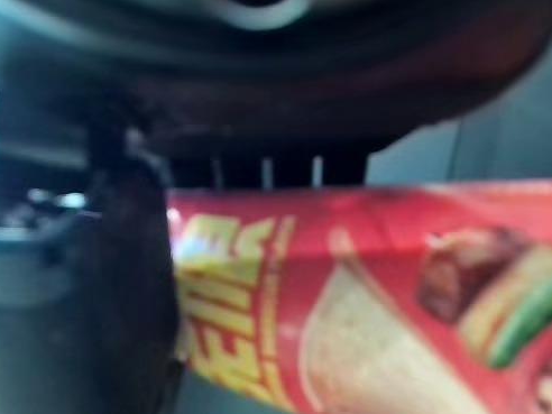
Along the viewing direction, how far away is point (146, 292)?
around 2.7 in

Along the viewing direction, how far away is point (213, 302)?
around 3.2 in

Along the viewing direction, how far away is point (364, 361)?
around 2.6 in

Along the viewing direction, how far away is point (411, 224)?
around 2.7 in

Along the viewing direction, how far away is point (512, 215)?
around 2.5 in

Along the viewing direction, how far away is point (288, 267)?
around 2.9 in

